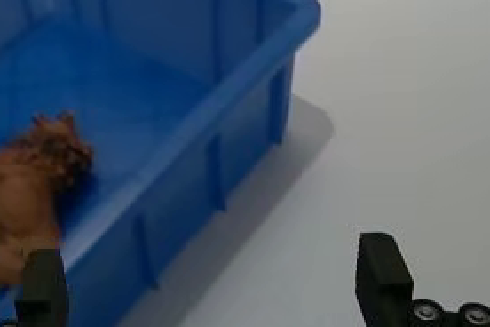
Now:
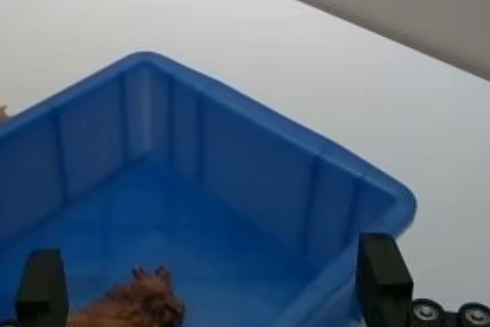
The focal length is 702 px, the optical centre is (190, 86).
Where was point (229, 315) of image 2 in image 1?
[146, 154]
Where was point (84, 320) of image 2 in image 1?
out of view
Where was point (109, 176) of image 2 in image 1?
[11, 39]
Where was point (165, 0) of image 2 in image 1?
out of view
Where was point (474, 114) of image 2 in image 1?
out of view
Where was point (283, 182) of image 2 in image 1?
[187, 13]
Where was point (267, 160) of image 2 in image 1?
out of view
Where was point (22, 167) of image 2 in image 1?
out of view
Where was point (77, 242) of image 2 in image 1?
out of view
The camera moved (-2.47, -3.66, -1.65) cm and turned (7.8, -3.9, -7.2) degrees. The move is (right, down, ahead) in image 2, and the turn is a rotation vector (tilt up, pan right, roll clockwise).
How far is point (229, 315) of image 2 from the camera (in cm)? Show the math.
Same point in image 1: (146, 154)
Lens distortion: small
Without the rotation = (146, 154) rotated by (-7.8, 3.9, 7.2) degrees = (179, 249)
Parallax in y = 249 - 315 = -66 px
Pixels from centre = 249 - 86 = 163 px
Depth = (focal length * move down - pixels from centre * move ahead) / parallax = (702 * (-3.66) - 163 * (-1.65)) / (-66) = (-2569.32 - (-268.95)) / (-66) = -2300.37 / (-66) = 34.9 cm
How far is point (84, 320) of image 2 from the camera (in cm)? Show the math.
Same point in image 1: out of view, so can't triangulate
Depth ~ 30.4 cm
